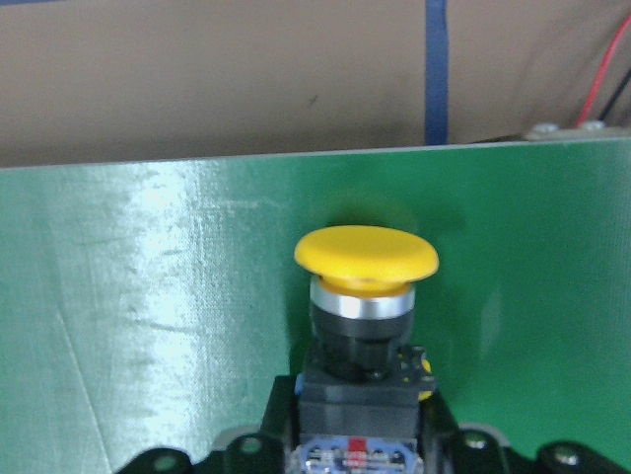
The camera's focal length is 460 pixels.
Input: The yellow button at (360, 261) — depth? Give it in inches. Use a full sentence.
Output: From where the picture was taken, the yellow button at (360, 261) is about 4.8 in away.
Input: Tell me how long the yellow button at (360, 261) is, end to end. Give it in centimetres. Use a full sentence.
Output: Based on the photo, the length of the yellow button at (360, 261) is estimated at 4.0 cm.
